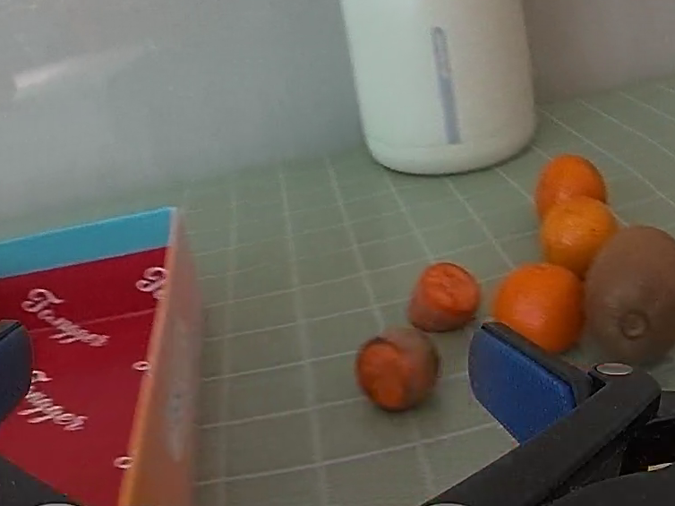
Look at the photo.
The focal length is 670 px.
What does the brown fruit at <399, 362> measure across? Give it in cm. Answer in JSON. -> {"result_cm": 3.2}
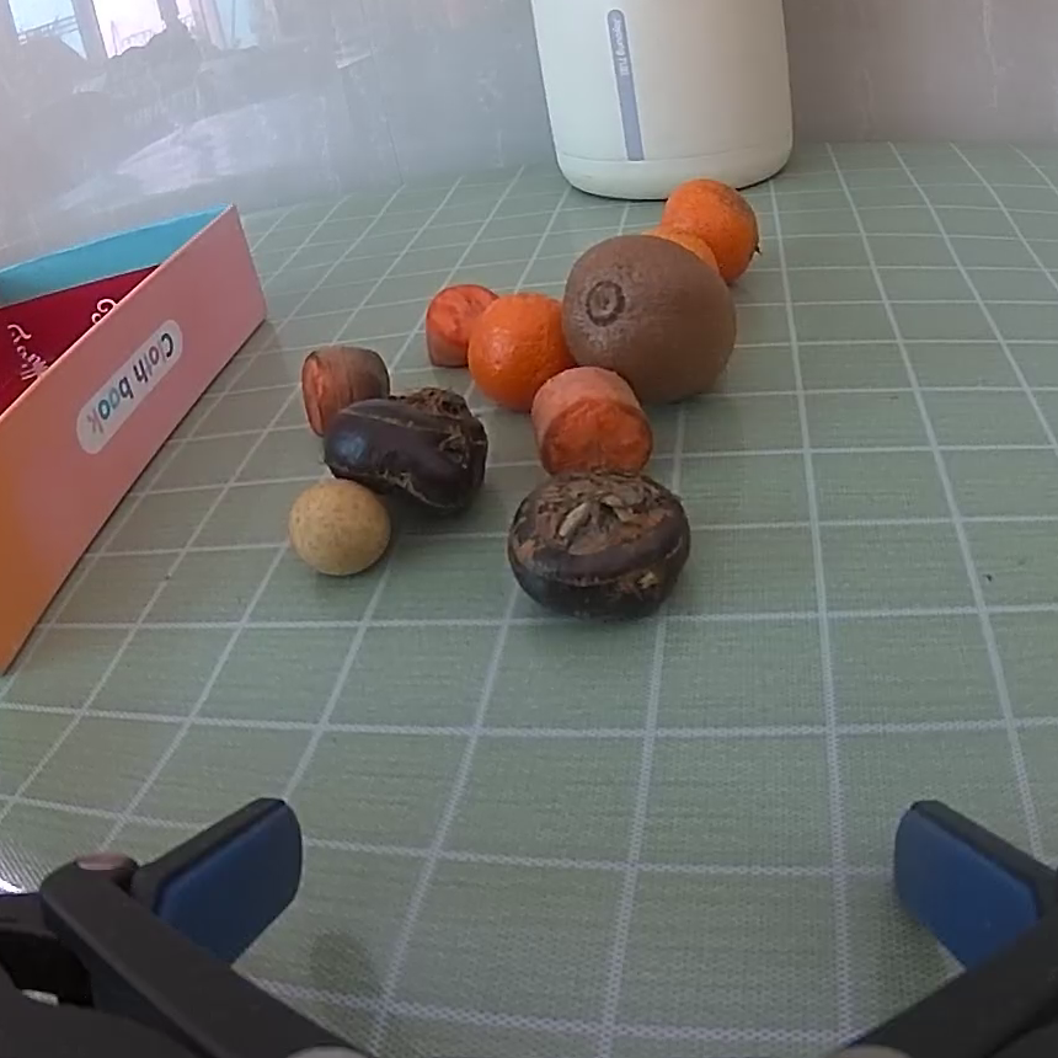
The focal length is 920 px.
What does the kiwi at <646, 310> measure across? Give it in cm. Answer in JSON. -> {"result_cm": 5.2}
